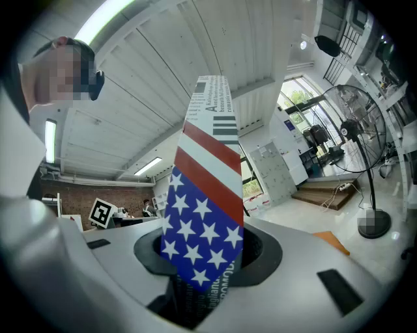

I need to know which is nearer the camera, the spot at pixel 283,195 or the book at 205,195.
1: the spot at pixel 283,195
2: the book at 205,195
2
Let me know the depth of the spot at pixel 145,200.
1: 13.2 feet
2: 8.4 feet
1
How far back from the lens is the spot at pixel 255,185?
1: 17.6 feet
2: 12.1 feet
2
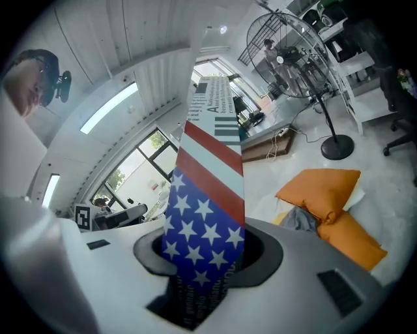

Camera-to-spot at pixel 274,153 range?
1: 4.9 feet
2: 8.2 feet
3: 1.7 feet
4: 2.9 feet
1
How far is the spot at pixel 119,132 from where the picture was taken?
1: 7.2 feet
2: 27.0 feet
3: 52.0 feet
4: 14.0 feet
1
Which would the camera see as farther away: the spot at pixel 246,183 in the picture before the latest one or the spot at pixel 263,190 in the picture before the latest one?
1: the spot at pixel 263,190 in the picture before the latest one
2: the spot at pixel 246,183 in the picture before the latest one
2
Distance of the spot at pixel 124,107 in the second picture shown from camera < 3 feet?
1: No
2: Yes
1
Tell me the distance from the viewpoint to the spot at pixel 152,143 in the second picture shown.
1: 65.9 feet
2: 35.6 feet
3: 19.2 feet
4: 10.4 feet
4
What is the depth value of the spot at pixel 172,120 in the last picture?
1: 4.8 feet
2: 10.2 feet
2
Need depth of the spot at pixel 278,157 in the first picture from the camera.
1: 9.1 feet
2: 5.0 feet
1
